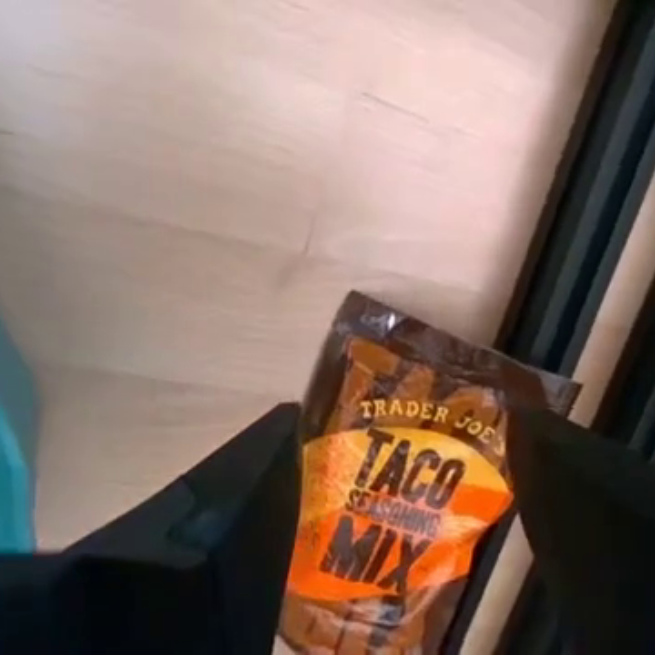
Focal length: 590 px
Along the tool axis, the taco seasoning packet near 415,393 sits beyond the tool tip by 70 millimeters.
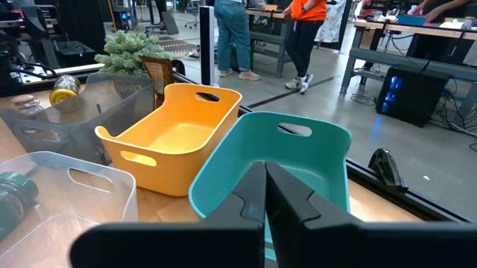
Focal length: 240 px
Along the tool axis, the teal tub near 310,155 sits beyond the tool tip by 230 millimeters.
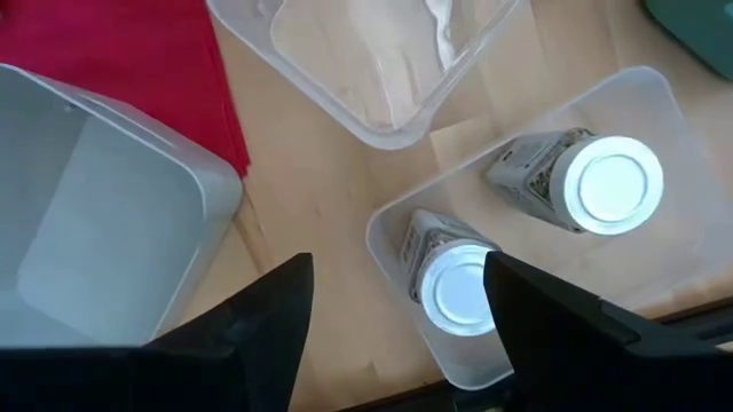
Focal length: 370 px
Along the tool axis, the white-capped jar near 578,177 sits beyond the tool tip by 60 millimeters.
